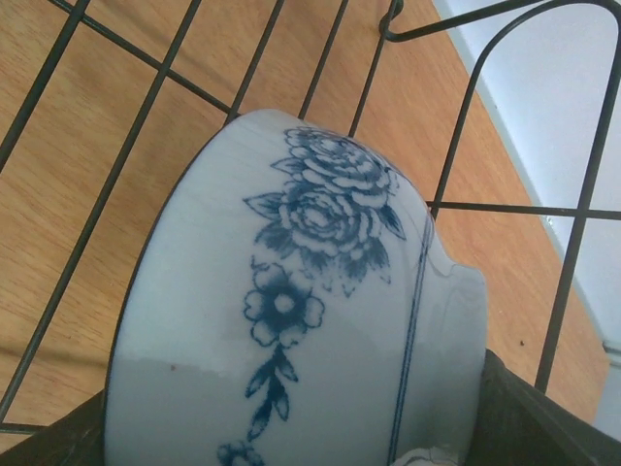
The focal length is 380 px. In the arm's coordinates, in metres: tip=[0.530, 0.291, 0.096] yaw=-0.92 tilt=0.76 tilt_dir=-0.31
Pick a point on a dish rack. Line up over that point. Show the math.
Dish rack: at (76, 16)
Where the gripper would land: (199, 308)
Gap right in the picture ≈ -0.044 m
Gap up in the picture ≈ 0.093 m
Picture right, in the arm's axes = (cos(yaw), sin(yaw)) = (cos(-0.92), sin(-0.92)) = (0.606, -0.796)
Picture up, in the arm's axes = (-sin(yaw), cos(yaw)) = (0.796, 0.606)
Move = gap right · picture right + gap up · picture up = -0.044 · (0.606, -0.796) + 0.093 · (0.796, 0.606) = (0.047, 0.091) m
New position = tip + move = (0.530, 0.291) + (0.047, 0.091) = (0.577, 0.382) m
Distance to move = √(0.047² + 0.091²) = 0.102 m
Lined up before the move (within 0.02 m)? 0.102 ≥ 0.02, so no
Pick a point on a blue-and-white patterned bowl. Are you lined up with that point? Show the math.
Blue-and-white patterned bowl: at (303, 324)
Where the gripper would land: (199, 308)
Gap right in the picture ≈ -0.020 m (as if seen from straight overhead; perspective puts the point's pixel right of the landing spot)
Gap up in the picture ≈ 0.019 m (as if seen from straight overhead; perspective puts the point's pixel below the landing spot)
Picture right, in the arm's axes = (cos(yaw), sin(yaw)) = (cos(-0.92), sin(-0.92)) = (0.606, -0.796)
Picture up, in the arm's axes = (-sin(yaw), cos(yaw)) = (0.796, 0.606)
Move = gap right · picture right + gap up · picture up = -0.020 · (0.606, -0.796) + 0.019 · (0.796, 0.606) = (0.003, 0.027) m
New position = tip + move = (0.530, 0.291) + (0.003, 0.027) = (0.533, 0.318) m
Distance to move = √(0.003² + 0.027²) = 0.027 m
Lined up (within 0.02 m)? 0.027 ≥ 0.02, so no
